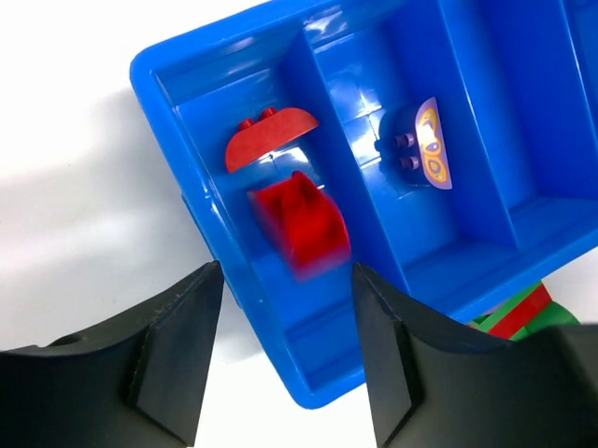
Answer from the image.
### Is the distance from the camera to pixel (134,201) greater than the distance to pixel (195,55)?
Yes

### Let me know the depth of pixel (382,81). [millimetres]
264

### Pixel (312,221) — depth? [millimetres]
209

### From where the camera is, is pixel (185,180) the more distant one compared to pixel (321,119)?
No

